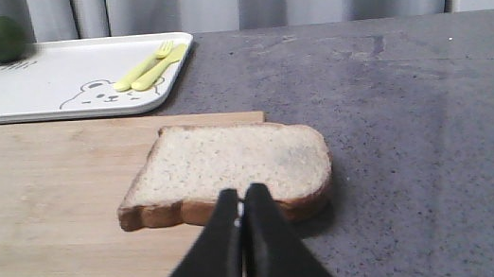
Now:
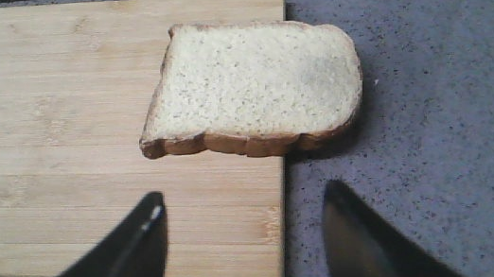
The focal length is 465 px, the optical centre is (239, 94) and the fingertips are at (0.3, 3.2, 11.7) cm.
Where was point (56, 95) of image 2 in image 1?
[44, 185]
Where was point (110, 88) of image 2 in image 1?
[97, 178]
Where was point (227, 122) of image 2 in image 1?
[204, 193]
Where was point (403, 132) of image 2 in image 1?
[374, 217]
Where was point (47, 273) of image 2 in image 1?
out of view
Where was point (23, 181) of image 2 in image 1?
out of view
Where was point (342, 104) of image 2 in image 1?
[313, 179]
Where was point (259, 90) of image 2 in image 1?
[236, 169]
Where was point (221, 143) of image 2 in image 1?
[198, 212]
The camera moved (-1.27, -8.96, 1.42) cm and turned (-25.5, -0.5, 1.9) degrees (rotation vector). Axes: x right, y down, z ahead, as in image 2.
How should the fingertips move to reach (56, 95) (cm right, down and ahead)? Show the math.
In image 1: (44, 185)
Lens distortion: small
With the camera's turn undone = (44, 185) rotated by (25.5, 0.5, -1.9) degrees = (46, -19)
Disparity in y = -19 − 95 = -114 px
Pixels from centre = -19 − 94 = -113 px
Depth = (focal length × move down − pixels from centre × move ahead) ÷ disparity = (465 × (-8.96) − (-113) × 1.42) ÷ (-114) = (-4166.4 − (-160.46)) ÷ (-114) = -4005.94 ÷ (-114) = 35.1 cm
Right of the camera = (x − centre x) × depth ÷ focal length = (56 − 239) × 35.1 ÷ 465 = -13.8 cm
Down from the camera = (y − centre y) × depth ÷ focal length = (95 − 94) × 35.1 ÷ 465 = 0.1 cm
From the fingertips = (right, down, depth) − fingertips = (-13.8, 0.1, 35.1) − (0.3, 3.2, 11.7) = (-14.1, -3.1, 23.4) cm
Between the fingers? no
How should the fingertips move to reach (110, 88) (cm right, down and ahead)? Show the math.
In image 1: (97, 178)
Lens distortion: small
With the camera's turn undone = (97, 178) rotated by (25.5, 0.5, -1.9) degrees = (98, -28)
Disparity in y = -28 − 88 = -116 px
Pixels from centre = -28 − 94 = -122 px
Depth = (focal length × move down − pixels from centre × move ahead) ÷ disparity = (465 × (-8.96) − (-122) × 1.42) ÷ (-116) = (-4166.4 − (-173.24)) ÷ (-116) = -3993.16 ÷ (-116) = 34.4 cm
Right of the camera = (x − centre x) × depth ÷ focal length = (110 − 239) × 34.4 ÷ 465 = -9.5 cm
Down from the camera = (y − centre y) × depth ÷ focal length = (88 − 94) × 34.4 ÷ 465 = -0.4 cm
From the fingertips = (right, down, depth) − fingertips = (-9.5, -0.4, 34.4) − (0.3, 3.2, 11.7) = (-9.8, -3.6, 22.7) cm
Between the fingers? no
